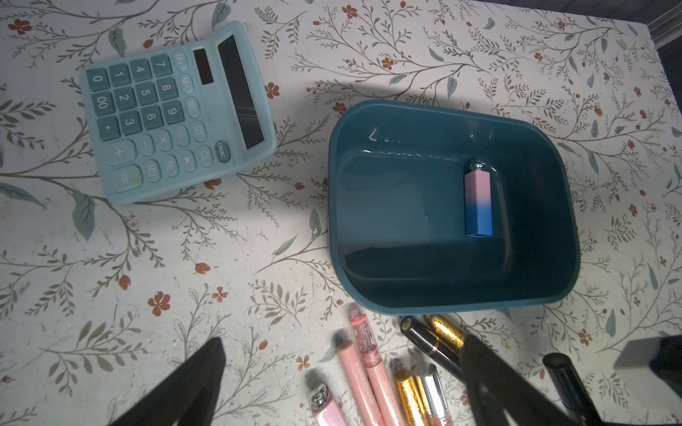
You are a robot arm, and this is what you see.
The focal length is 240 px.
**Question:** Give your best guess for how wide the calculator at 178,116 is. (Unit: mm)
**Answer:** Around 148 mm.

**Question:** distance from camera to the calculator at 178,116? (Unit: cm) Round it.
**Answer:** Around 20 cm.

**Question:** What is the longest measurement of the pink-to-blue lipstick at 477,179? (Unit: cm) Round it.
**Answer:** Around 8 cm.

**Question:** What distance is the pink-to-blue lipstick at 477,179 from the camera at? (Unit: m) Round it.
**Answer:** Around 0.26 m.

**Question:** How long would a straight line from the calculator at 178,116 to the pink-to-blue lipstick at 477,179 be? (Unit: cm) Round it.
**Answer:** Around 30 cm.

